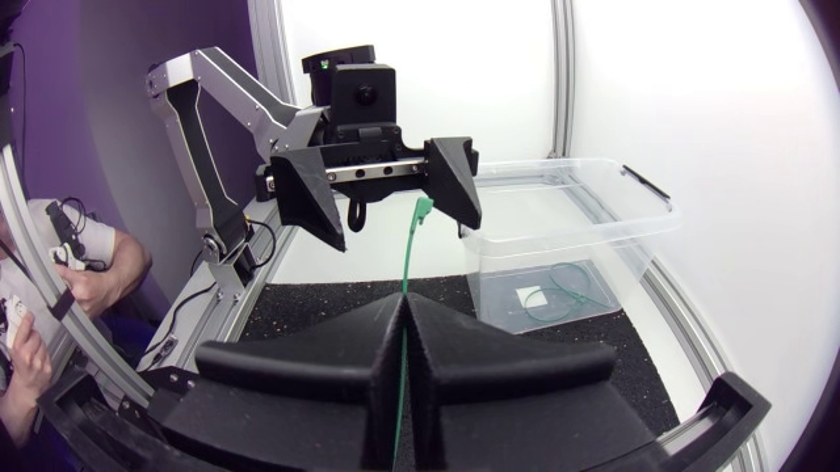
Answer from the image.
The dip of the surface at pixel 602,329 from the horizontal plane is 0°.
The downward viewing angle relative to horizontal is 32°.
